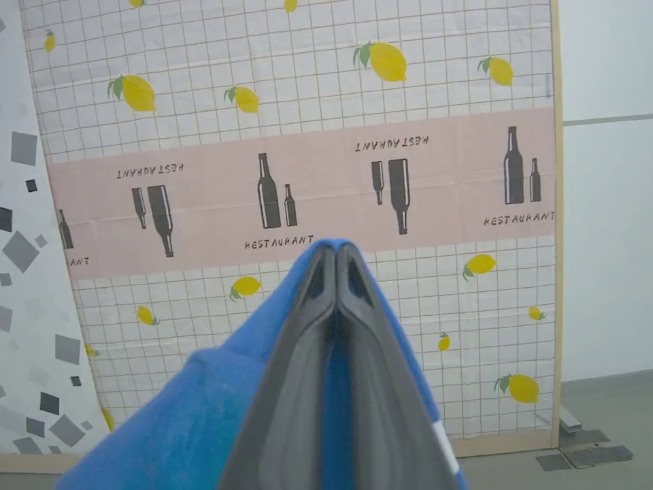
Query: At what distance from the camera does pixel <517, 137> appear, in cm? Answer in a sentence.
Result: The depth of pixel <517, 137> is 69.7 cm.
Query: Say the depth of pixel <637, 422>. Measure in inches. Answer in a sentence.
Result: Along the camera's viewing axis, pixel <637, 422> is 33.7 in out.
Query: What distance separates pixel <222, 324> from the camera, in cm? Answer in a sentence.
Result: The camera is separated from pixel <222, 324> by 79.6 cm.
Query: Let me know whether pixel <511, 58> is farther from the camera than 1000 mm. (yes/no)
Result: no
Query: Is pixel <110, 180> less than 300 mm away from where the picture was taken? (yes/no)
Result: no
